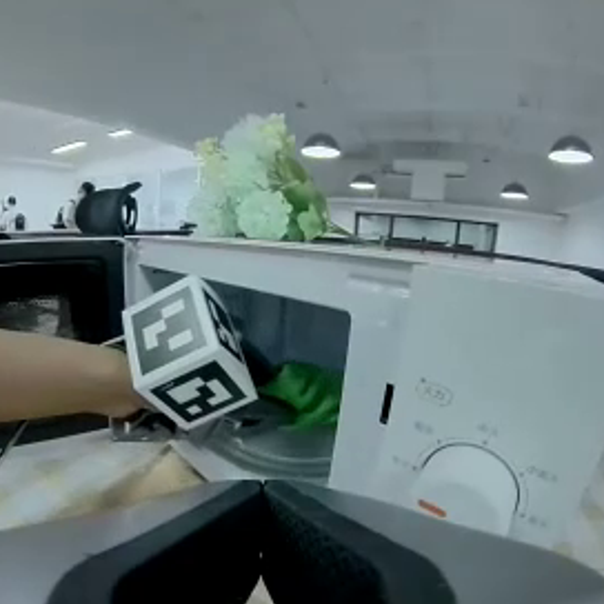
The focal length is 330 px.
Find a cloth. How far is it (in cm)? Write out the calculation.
Pixel: (307, 391)
Opposite edges: (296, 425), (304, 364)
Size in the image = √((304 - 296)² + (425 - 364)²) = 62 px
True size ≈ 6.9 cm
Depth = focal length · true size / size in the image = 330 · 6.9 / 62 = 36.7 cm
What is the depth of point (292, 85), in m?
4.234
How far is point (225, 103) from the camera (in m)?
4.149
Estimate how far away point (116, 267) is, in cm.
36.9
